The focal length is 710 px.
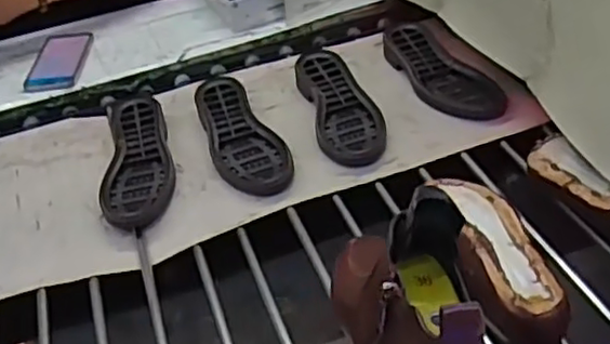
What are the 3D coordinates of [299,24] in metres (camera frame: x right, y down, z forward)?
(-0.010, -0.241, 1.162)

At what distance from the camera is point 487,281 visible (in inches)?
25.05

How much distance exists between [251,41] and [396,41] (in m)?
0.23

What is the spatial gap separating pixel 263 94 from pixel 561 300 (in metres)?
0.57

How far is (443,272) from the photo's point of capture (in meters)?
0.43

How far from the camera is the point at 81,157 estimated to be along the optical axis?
0.98m

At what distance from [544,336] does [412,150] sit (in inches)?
13.54

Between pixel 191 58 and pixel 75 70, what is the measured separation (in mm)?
184

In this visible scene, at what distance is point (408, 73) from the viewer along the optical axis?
1036mm

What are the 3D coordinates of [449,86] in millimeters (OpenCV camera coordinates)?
(201, -120, 994)

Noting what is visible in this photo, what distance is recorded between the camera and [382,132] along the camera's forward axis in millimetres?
936

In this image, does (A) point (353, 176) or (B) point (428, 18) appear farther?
(B) point (428, 18)

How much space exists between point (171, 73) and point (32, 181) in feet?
0.91

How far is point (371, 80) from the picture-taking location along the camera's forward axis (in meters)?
1.05

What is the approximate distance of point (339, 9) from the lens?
1.18 meters

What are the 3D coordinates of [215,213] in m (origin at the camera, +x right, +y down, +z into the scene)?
(-0.108, 0.051, 0.862)

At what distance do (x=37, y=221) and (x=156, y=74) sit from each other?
1.060 ft

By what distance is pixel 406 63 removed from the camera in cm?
104.9

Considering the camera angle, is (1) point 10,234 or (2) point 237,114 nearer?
(1) point 10,234

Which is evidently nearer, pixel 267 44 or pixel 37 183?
pixel 37 183

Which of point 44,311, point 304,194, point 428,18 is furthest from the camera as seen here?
point 428,18

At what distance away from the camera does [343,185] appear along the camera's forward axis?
861 millimetres

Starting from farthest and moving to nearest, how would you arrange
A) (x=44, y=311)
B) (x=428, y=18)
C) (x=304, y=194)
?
(x=428, y=18) > (x=304, y=194) > (x=44, y=311)
